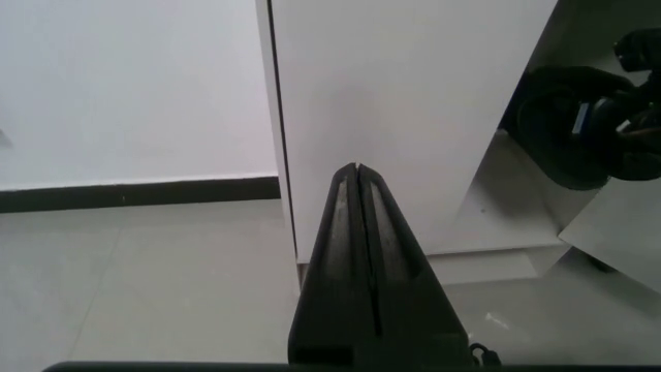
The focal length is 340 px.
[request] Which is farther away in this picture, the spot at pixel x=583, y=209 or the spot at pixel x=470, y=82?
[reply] spot at pixel x=583, y=209
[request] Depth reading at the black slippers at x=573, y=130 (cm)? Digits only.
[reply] 40.4
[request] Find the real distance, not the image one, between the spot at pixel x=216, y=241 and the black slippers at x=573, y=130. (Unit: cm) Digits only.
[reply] 70.4
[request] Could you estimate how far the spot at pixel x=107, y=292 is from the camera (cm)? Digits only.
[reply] 71.0
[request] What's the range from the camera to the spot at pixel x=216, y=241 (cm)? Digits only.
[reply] 78.4
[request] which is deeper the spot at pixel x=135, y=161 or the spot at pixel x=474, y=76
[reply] spot at pixel x=135, y=161
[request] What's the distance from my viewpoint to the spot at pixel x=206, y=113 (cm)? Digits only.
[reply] 69.1
